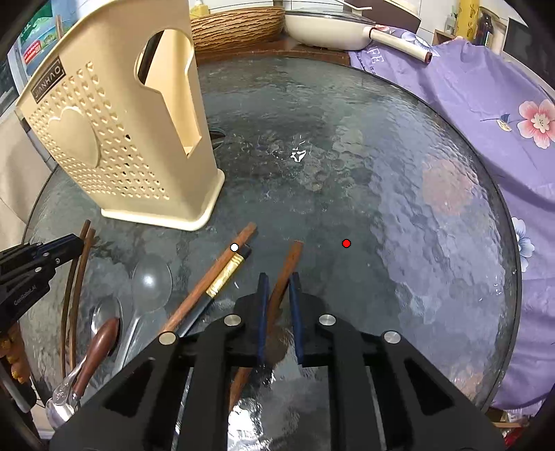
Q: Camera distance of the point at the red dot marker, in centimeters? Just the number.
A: 14.7
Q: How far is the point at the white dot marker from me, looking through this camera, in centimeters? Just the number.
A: 14.0
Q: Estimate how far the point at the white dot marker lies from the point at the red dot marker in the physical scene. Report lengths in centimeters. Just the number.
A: 7.8
